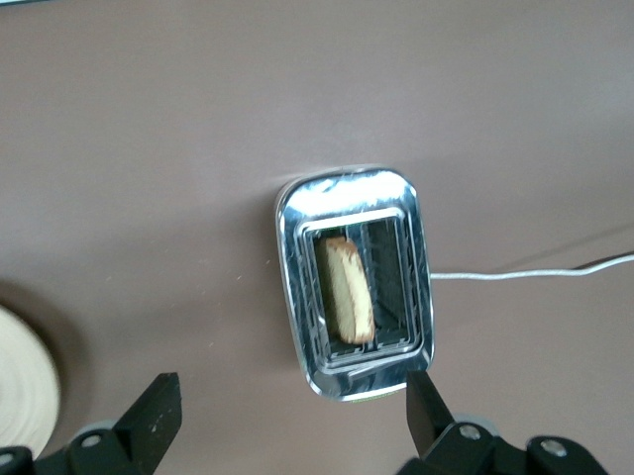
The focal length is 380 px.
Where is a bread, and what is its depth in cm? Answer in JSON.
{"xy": [342, 276], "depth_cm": 36.8}
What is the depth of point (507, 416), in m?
0.658
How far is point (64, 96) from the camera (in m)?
0.505
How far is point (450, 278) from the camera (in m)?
0.611
